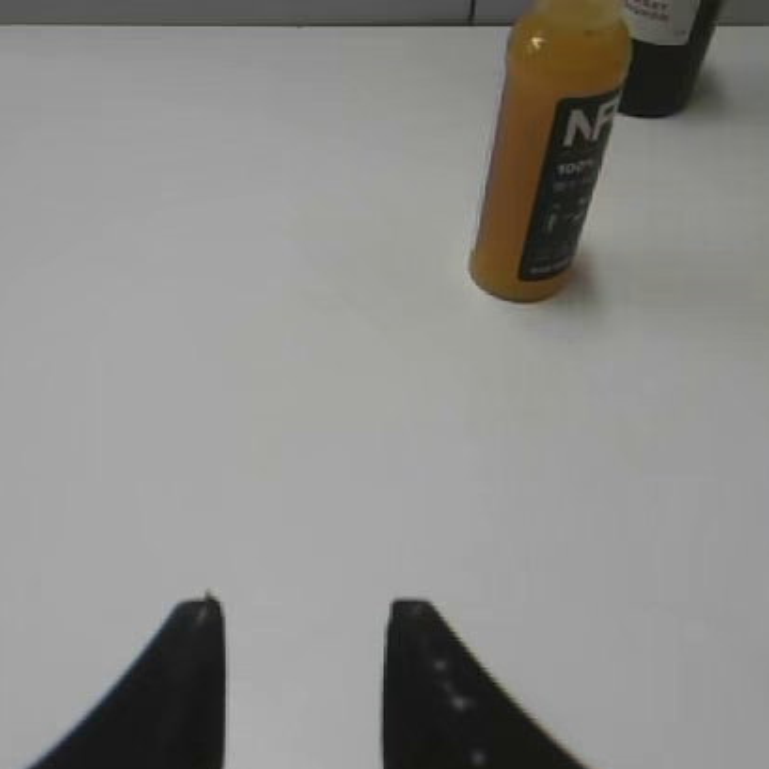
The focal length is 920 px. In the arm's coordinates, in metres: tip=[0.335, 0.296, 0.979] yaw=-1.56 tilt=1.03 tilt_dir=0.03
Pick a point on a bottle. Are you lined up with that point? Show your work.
Bottle: pixel (568, 47)
Going straight down, the gripper lands: below the image
Error right in the image ≈ 0.095 m
Error up in the image ≈ 0.264 m
Image right, in the arm's axes = (cos(yaw), sin(yaw)) = (cos(-1.56), sin(-1.56)) = (0.011, -1.000)
Image up, in the arm's axes = (-sin(yaw), cos(yaw)) = (1.000, 0.011)
Move = error right × image right + error up × image up = 0.095 × (0.011, -1.000) + 0.264 × (1.000, 0.011) = (0.265, -0.092) m
Target = tip + move = (0.335, 0.296) + (0.265, -0.092) = (0.600, 0.204) m
Length of the move = √(0.265² + (-0.092)²) = 0.281 m
Lined up (within 0.02 m)? 0.281 ≥ 0.02, so no
